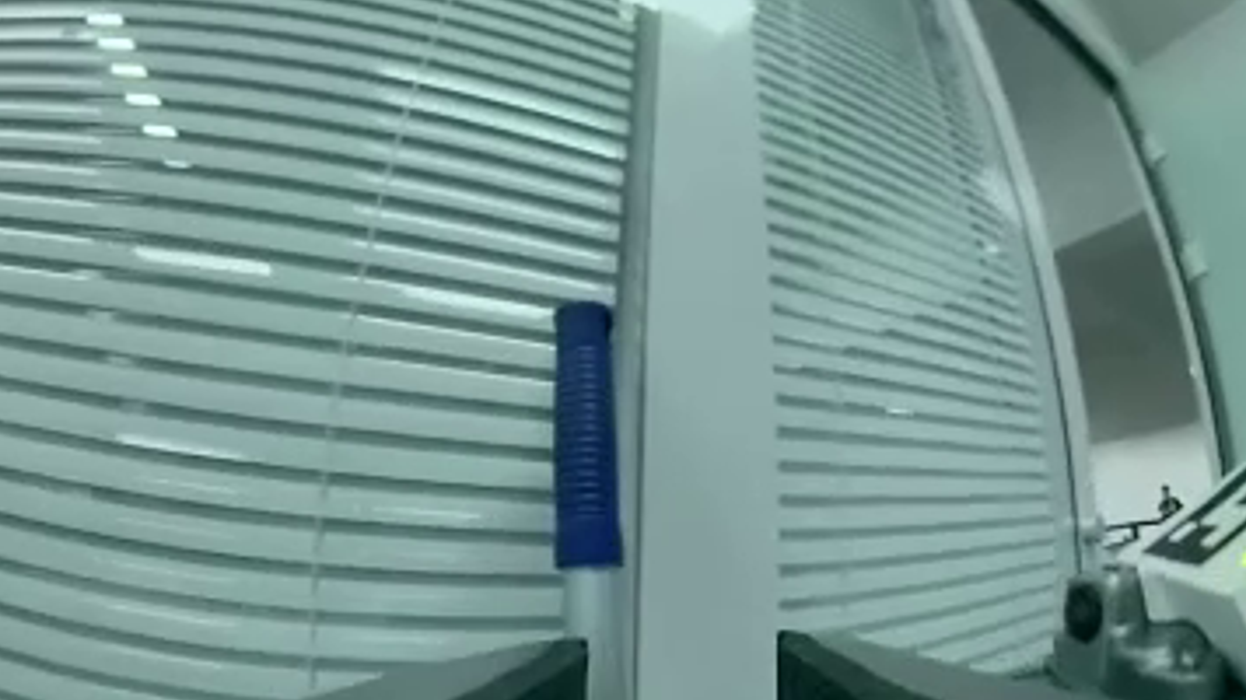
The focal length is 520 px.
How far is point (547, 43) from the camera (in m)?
0.362
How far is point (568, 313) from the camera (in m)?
0.268
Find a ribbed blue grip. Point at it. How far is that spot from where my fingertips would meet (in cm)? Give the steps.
Where the fingertips would meet: pixel (713, 619), depth: about 11.0 cm
Ribbed blue grip: pixel (586, 523), depth: about 22.8 cm
Forward = object depth - fingertip depth = 22.8 - 11.0 = 11.8 cm
Right of the fingertips: about -4.9 cm
Down from the fingertips: about 1.2 cm
Total distance = sqrt(forward^2 + right^2 + down^2) = sqrt(11.8^2 + (-4.9)^2 + 1.2^2) = 12.8 cm
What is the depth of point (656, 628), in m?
0.278
